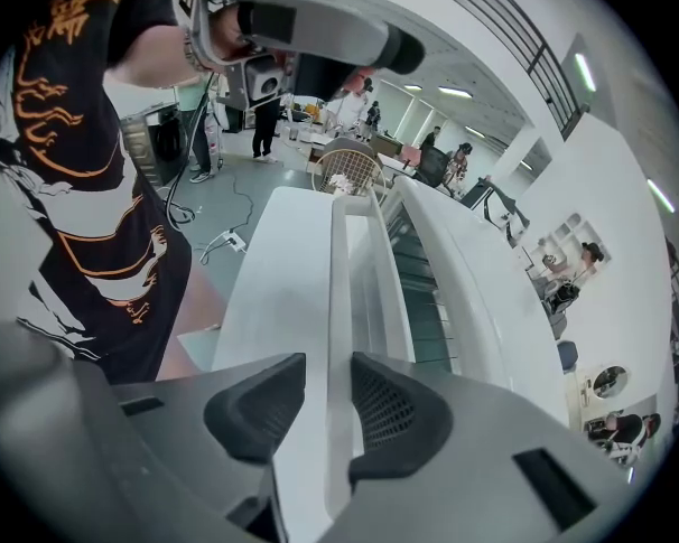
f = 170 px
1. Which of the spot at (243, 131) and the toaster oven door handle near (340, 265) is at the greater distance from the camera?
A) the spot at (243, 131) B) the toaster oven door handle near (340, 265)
A
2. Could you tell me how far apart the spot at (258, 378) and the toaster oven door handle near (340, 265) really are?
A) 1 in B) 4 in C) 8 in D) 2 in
B
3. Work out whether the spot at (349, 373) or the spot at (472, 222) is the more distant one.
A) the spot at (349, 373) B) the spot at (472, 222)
B
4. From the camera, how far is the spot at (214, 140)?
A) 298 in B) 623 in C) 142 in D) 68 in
D
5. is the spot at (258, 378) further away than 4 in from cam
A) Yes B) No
B
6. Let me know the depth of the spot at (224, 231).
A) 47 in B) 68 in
A
